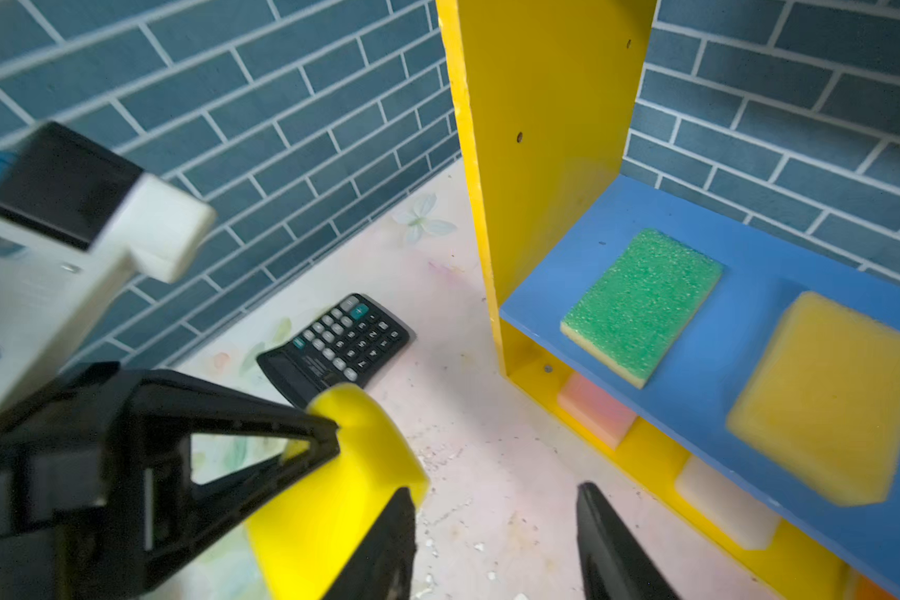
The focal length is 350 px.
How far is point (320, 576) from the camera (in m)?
0.145
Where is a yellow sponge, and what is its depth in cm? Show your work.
Pixel: (824, 405)
Opposite edges: (797, 477), (875, 321)
Apparent size = √((875 − 797)² + (477 − 321)²) = 174 px
Actual size ≈ 11.4 cm
Depth = focal length × actual size / apparent size = 350 × 11.4 / 174 = 22.9 cm
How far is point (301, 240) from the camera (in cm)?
57.7
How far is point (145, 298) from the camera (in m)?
0.460
